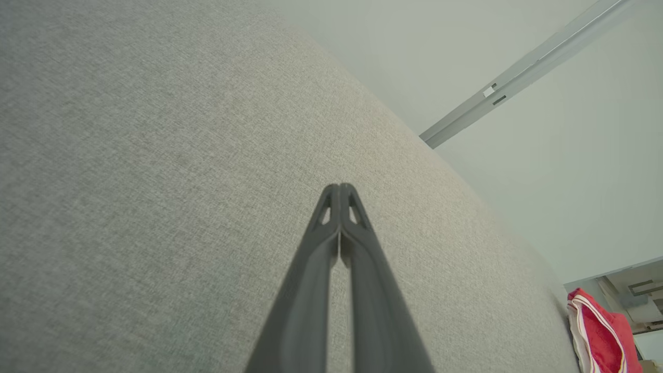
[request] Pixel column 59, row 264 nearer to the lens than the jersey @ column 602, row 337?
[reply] Yep.
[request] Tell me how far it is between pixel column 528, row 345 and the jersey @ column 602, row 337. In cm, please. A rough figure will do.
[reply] The vector from pixel column 528, row 345 to the jersey @ column 602, row 337 has a length of 25 cm.
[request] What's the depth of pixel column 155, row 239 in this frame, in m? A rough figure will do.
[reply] From the viewpoint of this photo, pixel column 155, row 239 is 0.13 m away.
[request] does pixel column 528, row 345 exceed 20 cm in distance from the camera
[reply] Yep.
